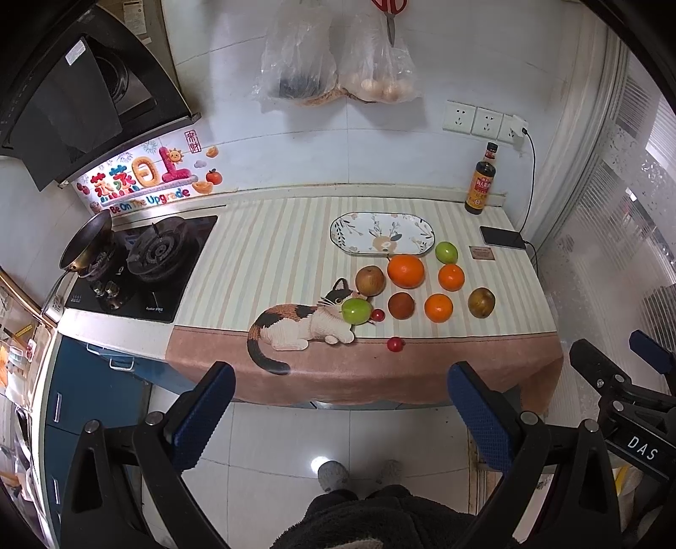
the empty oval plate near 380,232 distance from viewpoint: 69.1 cm.
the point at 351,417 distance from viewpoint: 112.8 cm.
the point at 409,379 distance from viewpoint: 48.3 cm.
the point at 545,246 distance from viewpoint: 65.8 cm.
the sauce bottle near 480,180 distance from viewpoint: 64.2 cm.
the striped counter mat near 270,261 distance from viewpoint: 65.8 cm.
